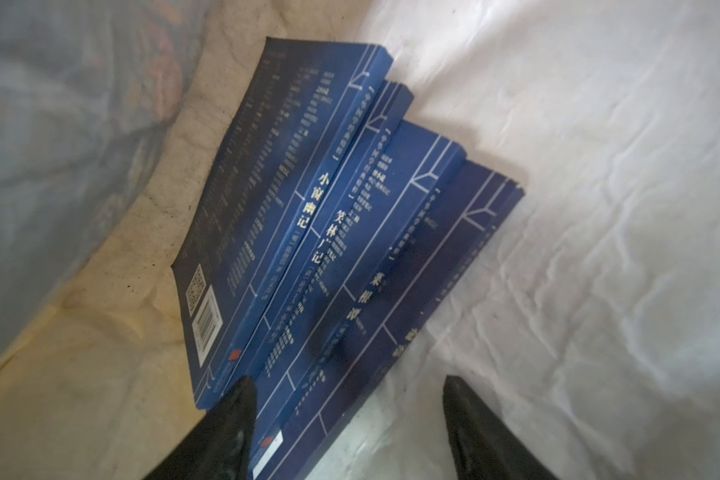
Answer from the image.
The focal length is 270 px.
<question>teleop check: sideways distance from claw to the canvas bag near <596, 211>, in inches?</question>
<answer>3in to the right</answer>
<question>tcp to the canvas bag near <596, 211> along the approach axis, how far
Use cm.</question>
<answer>approx. 1cm</answer>
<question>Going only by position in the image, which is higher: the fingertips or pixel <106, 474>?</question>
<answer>the fingertips</answer>
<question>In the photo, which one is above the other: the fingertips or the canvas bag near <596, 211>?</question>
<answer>the canvas bag near <596, 211></answer>
